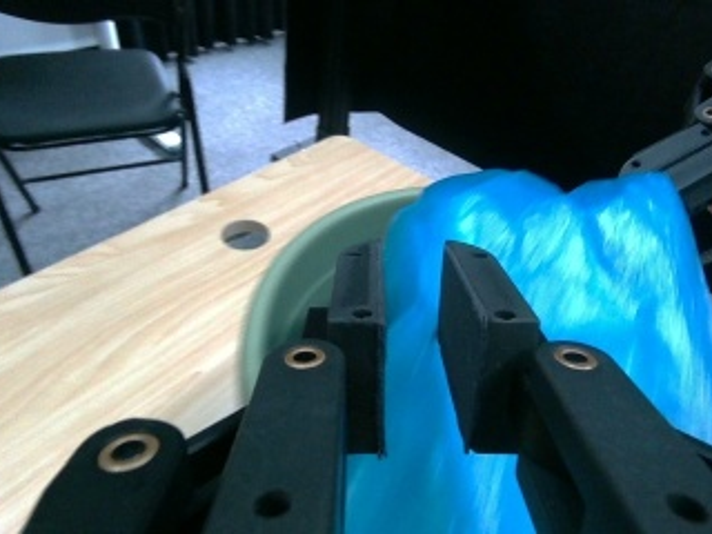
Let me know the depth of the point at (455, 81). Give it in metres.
1.318 metres
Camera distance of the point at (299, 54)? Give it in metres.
1.447 metres
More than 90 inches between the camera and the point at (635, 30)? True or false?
false
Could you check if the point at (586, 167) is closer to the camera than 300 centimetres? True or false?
true
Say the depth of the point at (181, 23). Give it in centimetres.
92.2 centimetres
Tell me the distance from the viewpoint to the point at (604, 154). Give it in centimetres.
109.1 centimetres
